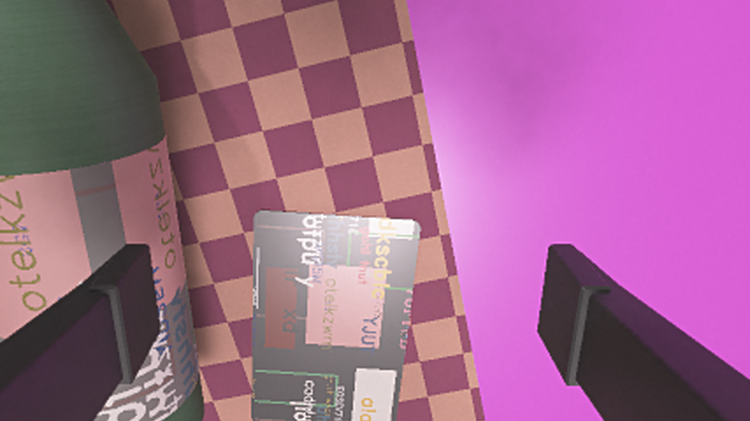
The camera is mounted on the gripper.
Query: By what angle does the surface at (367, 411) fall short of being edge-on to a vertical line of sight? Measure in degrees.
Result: Approximately 90°
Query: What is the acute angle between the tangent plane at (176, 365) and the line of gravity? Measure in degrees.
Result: Approximately 20°
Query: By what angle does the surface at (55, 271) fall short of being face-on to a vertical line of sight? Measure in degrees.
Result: Approximately 14°
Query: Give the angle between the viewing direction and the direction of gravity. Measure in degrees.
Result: Approximately 21°
